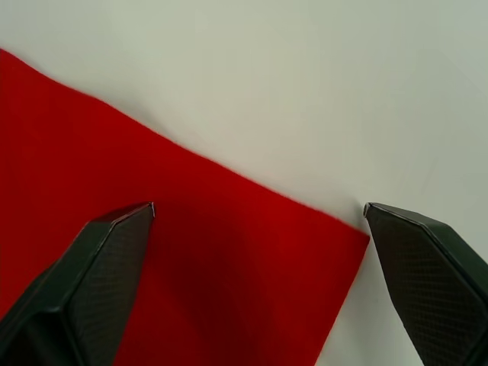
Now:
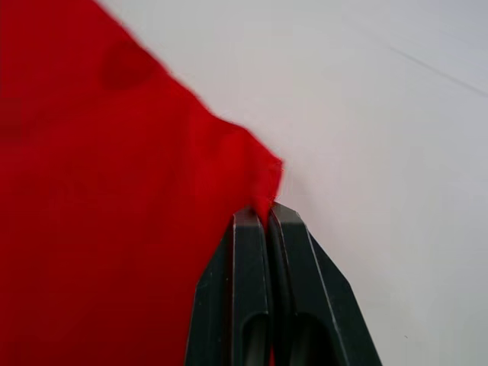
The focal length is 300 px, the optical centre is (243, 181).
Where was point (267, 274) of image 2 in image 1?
on the gripper
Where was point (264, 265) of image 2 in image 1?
on the gripper
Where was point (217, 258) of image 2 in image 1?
on the gripper
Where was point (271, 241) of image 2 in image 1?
on the gripper
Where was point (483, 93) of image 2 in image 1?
out of view
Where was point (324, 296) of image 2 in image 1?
on the gripper
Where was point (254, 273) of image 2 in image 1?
on the gripper
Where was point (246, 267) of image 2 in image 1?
on the gripper
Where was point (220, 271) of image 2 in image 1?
on the gripper
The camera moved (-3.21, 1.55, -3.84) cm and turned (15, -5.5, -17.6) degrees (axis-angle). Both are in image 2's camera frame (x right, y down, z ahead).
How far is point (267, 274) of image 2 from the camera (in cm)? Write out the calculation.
In image 1: it moves with the camera, so can't triangulate
Estimated depth ≈ 6.1 cm
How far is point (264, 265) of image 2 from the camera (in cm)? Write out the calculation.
In image 1: it moves with the camera, so can't triangulate
Estimated depth ≈ 6.3 cm
